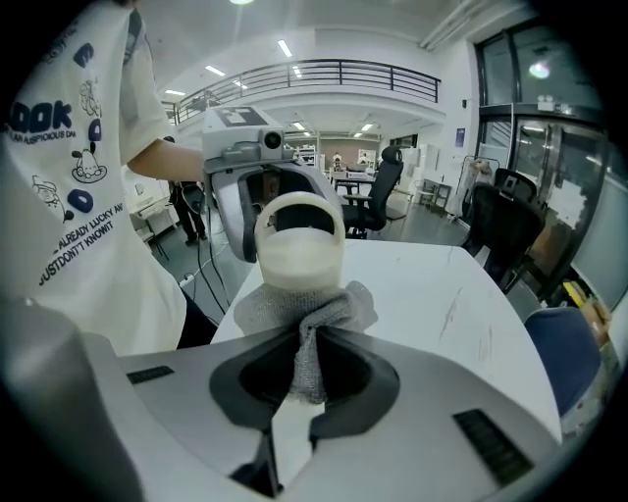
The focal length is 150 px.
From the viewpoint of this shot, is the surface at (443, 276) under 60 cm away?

Yes

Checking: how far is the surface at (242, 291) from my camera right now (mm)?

290 mm

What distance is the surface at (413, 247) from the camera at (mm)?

417 mm

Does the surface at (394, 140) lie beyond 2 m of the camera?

Yes

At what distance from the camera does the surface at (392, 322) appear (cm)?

23.5 cm

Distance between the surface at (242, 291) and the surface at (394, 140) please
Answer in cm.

731.1 cm

